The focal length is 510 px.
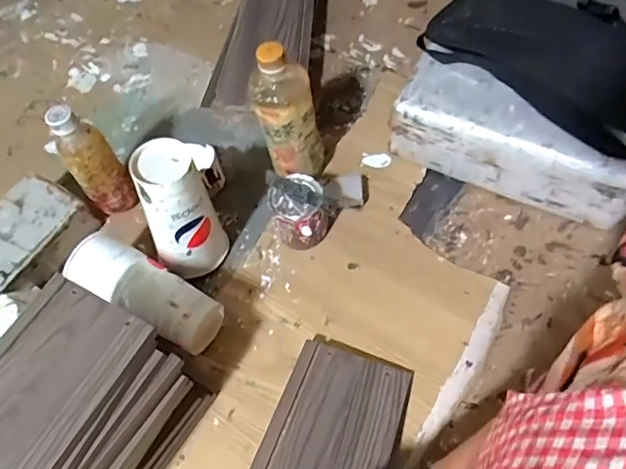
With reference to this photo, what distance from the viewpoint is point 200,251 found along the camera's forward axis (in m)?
0.59

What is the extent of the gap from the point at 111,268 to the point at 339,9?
1.963 ft

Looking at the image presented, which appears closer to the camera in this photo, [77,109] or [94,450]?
[94,450]

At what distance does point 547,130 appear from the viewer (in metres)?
0.57

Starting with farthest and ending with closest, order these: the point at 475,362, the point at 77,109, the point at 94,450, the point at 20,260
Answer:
the point at 77,109 → the point at 20,260 → the point at 475,362 → the point at 94,450

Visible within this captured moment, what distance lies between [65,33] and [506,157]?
2.508 feet

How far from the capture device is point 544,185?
1.965 feet

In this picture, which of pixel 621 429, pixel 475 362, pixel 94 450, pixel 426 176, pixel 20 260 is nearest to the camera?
pixel 621 429

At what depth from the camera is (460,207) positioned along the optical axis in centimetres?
65.6

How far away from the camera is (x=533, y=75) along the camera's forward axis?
572mm

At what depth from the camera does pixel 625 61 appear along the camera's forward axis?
21.68 inches

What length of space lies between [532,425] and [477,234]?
0.42 meters

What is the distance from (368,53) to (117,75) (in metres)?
0.41

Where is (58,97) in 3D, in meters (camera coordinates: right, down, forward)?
(-0.409, -0.220, 0.820)

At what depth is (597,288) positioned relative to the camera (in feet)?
1.88

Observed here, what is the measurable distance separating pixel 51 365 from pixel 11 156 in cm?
49.6

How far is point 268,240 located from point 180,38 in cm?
43.5

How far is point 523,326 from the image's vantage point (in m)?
0.56

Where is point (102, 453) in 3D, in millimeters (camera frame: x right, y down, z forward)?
(-172, 180, 419)

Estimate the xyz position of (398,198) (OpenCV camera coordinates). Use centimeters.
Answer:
(11.2, -4.7, 66.9)

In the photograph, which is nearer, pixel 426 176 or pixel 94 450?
pixel 94 450

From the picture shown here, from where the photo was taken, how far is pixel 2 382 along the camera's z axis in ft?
1.35

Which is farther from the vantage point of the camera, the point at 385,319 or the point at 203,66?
the point at 203,66
